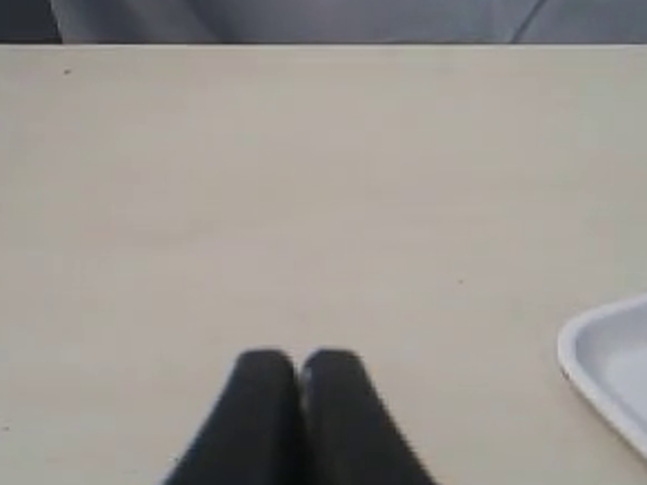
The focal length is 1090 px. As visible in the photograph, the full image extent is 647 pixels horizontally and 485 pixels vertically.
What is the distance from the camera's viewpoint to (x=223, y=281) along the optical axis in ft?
1.536

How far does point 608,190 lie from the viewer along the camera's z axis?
53.3 cm

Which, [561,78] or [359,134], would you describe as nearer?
[359,134]

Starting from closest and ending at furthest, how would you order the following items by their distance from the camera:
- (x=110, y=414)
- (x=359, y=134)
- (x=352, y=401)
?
(x=352, y=401)
(x=110, y=414)
(x=359, y=134)

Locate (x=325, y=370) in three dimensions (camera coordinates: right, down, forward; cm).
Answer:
(0.0, 1.3, 11.2)

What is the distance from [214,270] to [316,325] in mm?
59

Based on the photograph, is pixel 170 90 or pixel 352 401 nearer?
pixel 352 401

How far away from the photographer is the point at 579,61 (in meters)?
0.660

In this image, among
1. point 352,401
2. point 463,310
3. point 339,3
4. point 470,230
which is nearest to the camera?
point 352,401

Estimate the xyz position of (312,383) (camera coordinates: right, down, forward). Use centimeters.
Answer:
(-0.1, 1.4, 10.8)

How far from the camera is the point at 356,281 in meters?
0.469

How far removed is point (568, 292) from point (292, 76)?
24.7cm

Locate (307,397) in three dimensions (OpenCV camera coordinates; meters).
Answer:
(-0.001, 0.014, 0.105)

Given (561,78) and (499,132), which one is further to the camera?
(561,78)

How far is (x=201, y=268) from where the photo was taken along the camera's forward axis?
47.8 cm

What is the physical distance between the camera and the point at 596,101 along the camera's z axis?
2.014 feet

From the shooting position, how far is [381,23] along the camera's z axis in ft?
2.682

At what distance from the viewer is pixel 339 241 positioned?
49.4 centimetres

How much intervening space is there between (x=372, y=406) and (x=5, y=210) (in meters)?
0.442

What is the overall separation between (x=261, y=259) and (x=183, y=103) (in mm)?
164

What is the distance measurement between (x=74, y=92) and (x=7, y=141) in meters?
0.063

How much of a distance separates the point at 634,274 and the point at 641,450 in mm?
115

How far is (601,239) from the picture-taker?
49.6 cm
